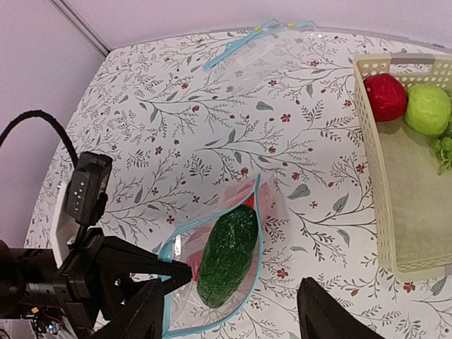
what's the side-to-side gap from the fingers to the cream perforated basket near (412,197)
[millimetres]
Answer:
right: 256 mm
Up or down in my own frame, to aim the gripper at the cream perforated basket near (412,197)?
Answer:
down
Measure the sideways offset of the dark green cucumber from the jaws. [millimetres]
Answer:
right: 4 mm
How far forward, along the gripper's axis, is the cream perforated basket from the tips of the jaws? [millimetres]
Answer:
159 mm
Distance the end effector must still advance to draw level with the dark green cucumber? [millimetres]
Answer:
75 mm
